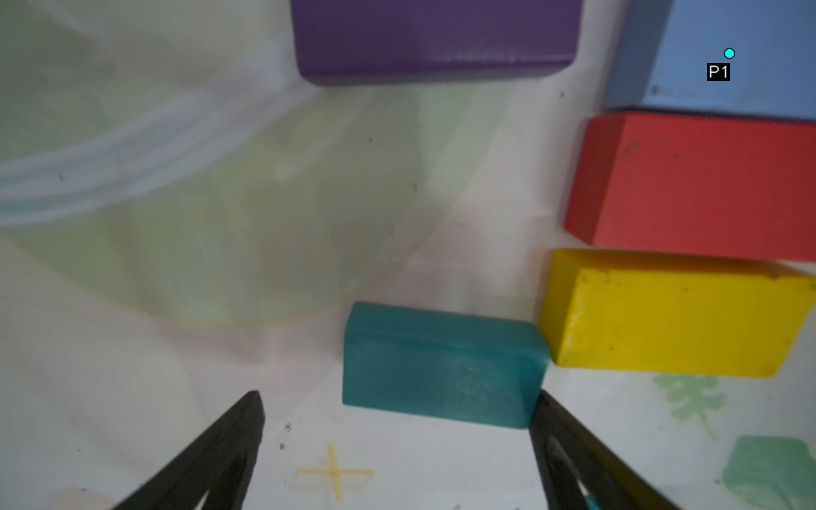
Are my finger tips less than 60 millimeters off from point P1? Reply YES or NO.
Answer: NO
